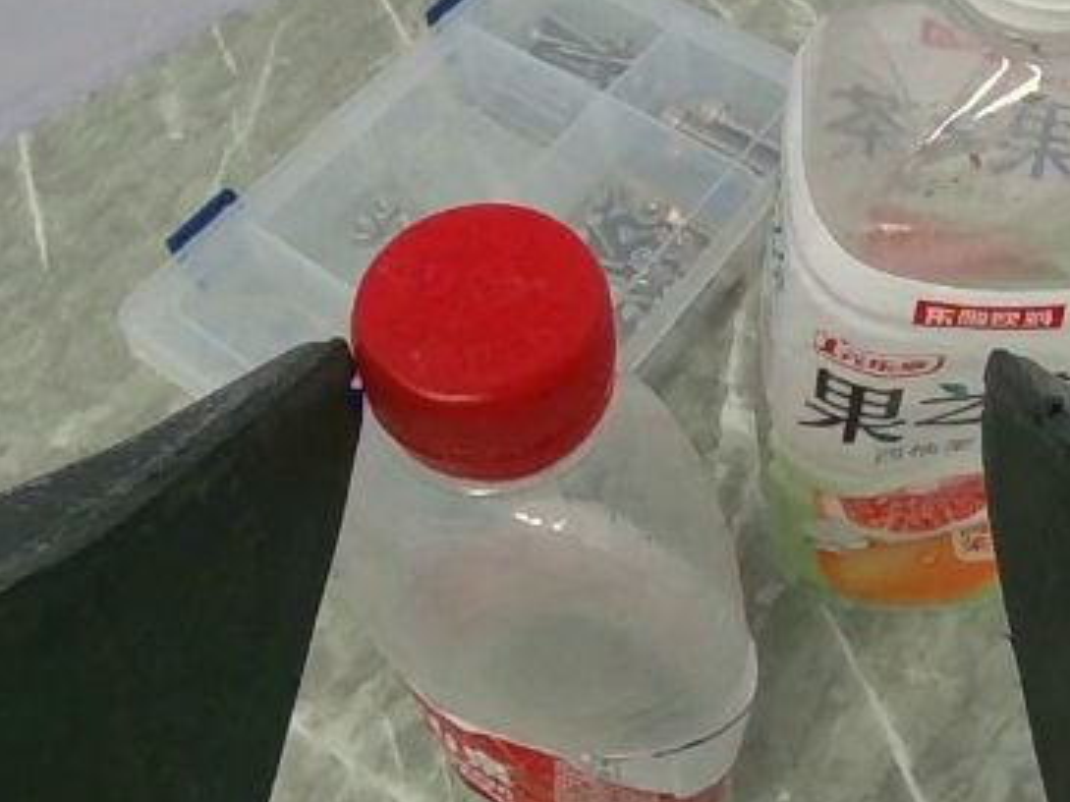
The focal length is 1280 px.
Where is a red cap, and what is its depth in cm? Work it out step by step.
Location: (484, 340)
Edge pixels: (484, 204), (484, 479)
Apparent size = 479 − 204 = 275 px
Real size ≈ 3.3 cm
Depth = focal length × real size / apparent size = 1280 × 3.3 / 275 = 15.4 cm
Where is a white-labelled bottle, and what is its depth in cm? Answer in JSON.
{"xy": [991, 252], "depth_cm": 22.2}
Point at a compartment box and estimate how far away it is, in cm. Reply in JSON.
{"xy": [446, 134], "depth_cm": 42.1}
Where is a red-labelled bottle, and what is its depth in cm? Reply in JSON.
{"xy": [564, 650], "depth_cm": 19.2}
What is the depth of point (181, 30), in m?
0.497
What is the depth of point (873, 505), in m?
0.297
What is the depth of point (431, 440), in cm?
14.8
